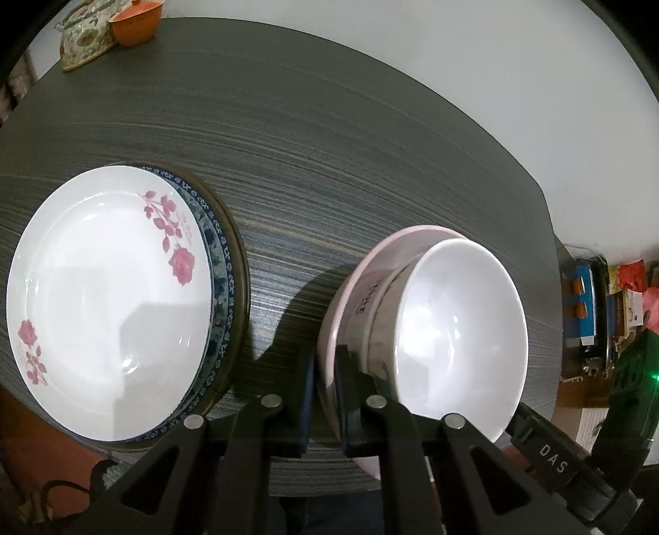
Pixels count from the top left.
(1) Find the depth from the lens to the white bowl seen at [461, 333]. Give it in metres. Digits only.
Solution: 0.16
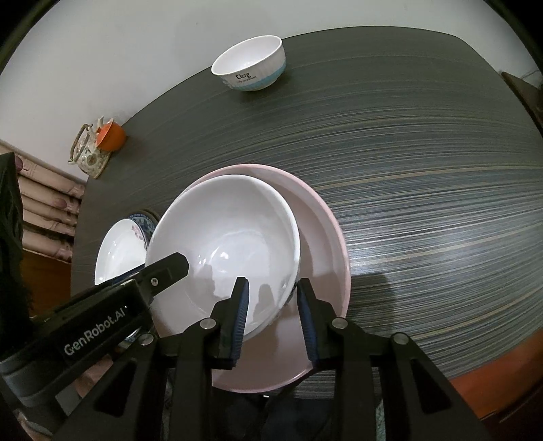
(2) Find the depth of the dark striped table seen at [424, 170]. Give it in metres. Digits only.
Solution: 0.15
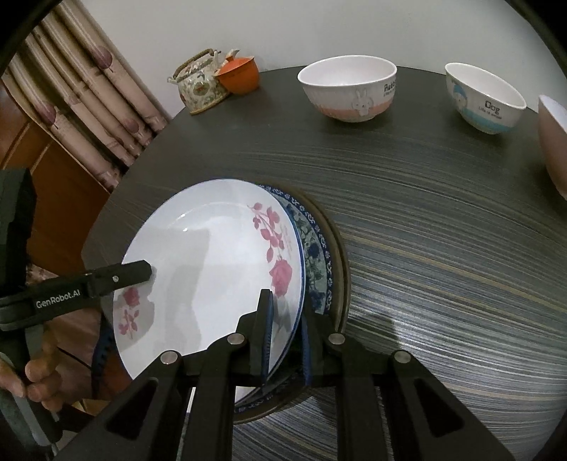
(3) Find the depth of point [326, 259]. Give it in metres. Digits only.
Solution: 0.12
